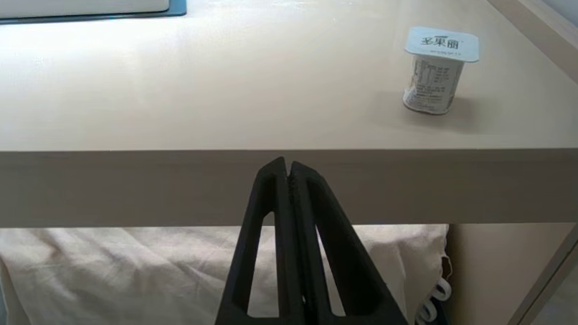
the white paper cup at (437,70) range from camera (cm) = 41
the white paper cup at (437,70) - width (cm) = 4
